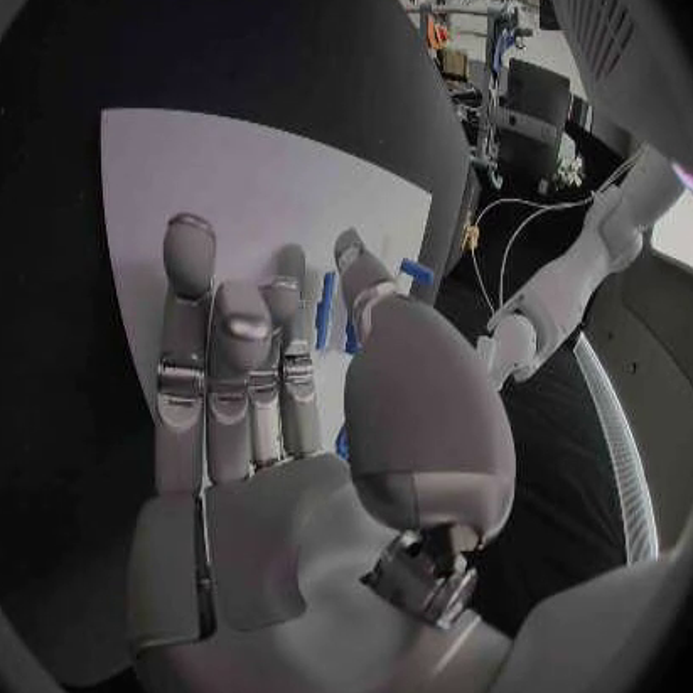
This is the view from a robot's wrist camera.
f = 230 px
**Check: pixel (x=196, y=98) nearer than 3 centimetres to camera?**
Nope.

**Figure out whether pixel (x=226, y=191) or pixel (x=132, y=279) is nearer the camera. Answer in a sentence.**
The nearer one is pixel (x=132, y=279).

**closer one? pixel (x=172, y=208) / pixel (x=390, y=157)
Answer in a sentence.**
Pixel (x=172, y=208) is closer.

